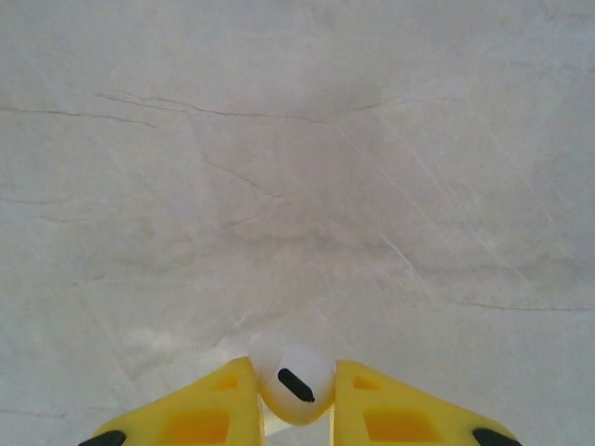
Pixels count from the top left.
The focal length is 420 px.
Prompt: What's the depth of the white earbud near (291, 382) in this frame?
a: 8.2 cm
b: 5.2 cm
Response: a

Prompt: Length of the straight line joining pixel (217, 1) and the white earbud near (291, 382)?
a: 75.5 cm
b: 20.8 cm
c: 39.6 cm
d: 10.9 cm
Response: d

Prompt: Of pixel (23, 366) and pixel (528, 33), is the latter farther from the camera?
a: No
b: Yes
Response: a

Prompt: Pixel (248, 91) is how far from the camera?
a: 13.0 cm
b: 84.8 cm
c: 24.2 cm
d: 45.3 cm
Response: a

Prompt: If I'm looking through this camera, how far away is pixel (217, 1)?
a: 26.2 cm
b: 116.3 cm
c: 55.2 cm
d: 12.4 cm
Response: d

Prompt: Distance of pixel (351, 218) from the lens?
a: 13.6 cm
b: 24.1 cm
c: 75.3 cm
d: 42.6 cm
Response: a

